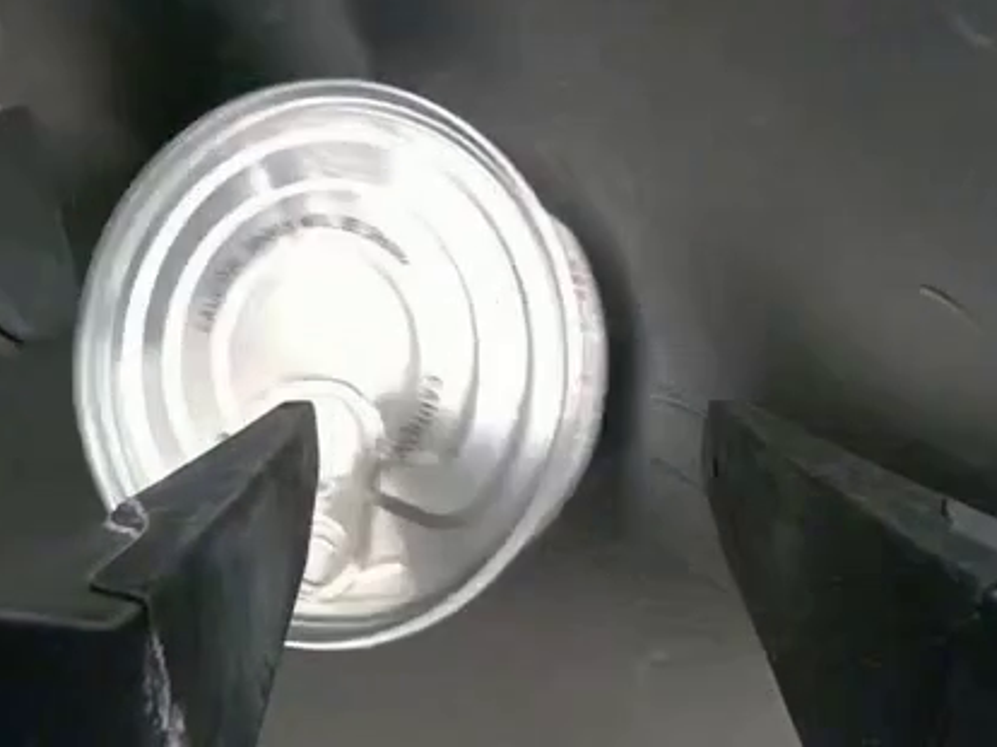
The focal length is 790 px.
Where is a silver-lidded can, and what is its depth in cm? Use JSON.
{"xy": [343, 268], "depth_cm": 12.4}
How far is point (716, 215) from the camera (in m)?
0.135
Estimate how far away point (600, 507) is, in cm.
13.8
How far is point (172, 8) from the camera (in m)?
0.178
